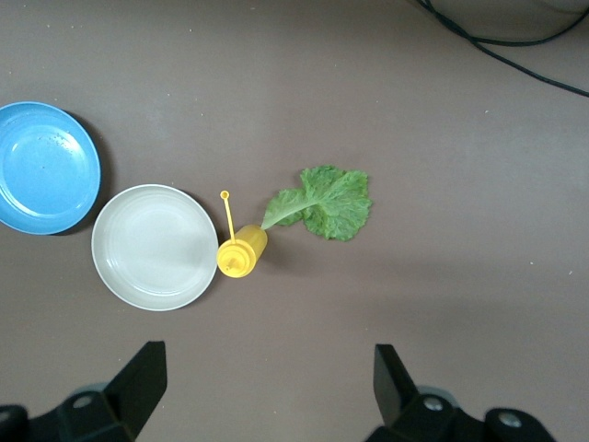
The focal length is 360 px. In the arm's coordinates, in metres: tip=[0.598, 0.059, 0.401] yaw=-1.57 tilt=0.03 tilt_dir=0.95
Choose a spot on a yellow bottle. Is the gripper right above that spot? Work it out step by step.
Yellow bottle: pixel (241, 251)
Where the gripper would land: (294, 235)
Gap right in the image ~ -0.057 m
Gap up in the image ~ 0.002 m
Image right, in the arm's axes = (cos(yaw), sin(yaw)) = (cos(-1.57), sin(-1.57)) = (0.001, -1.000)
Image up, in the arm's axes = (-sin(yaw), cos(yaw)) = (1.000, 0.001)
Move = gap right * image right + gap up * image up = -0.057 * (0.001, -1.000) + 0.002 * (1.000, 0.001) = (0.002, 0.057) m
New position = tip + move = (0.598, 0.059) + (0.002, 0.057) = (0.600, 0.116) m
Distance to move = sqrt(0.002**2 + 0.057**2) = 0.057 m
Lined up (within 0.02 m)? 0.057 >= 0.02, so no
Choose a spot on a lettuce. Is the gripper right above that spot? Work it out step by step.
Lettuce: pixel (327, 203)
Where the gripper would land: (294, 235)
Gap right in the image ~ 0.052 m
Gap up in the image ~ 0.052 m
Image right, in the arm's axes = (cos(yaw), sin(yaw)) = (cos(-1.57), sin(-1.57)) = (0.001, -1.000)
Image up, in the arm's axes = (-sin(yaw), cos(yaw)) = (1.000, 0.001)
Move = gap right * image right + gap up * image up = 0.052 * (0.001, -1.000) + 0.052 * (1.000, 0.001) = (0.052, -0.052) m
New position = tip + move = (0.598, 0.059) + (0.052, -0.052) = (0.650, 0.007) m
Distance to move = sqrt(0.052**2 + (-0.052)**2) = 0.074 m
Lined up (within 0.02 m)? 0.074 >= 0.02, so no
